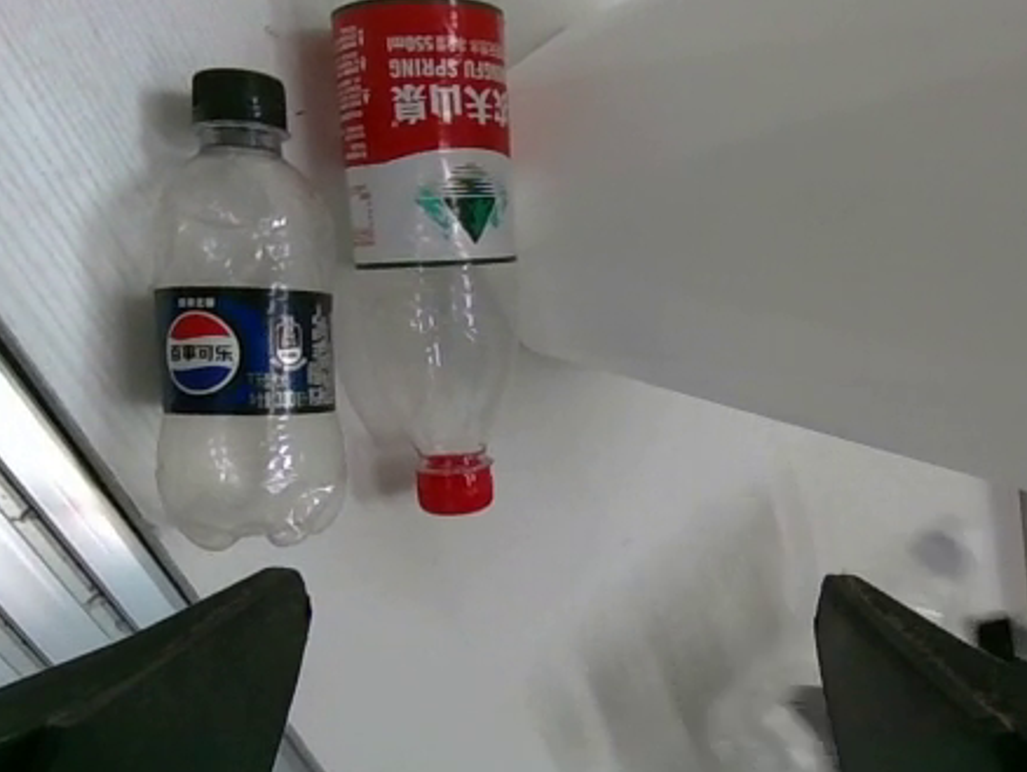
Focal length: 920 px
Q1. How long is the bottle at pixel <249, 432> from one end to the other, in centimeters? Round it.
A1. Maybe 15 cm.

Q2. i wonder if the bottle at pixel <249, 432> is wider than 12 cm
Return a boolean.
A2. False

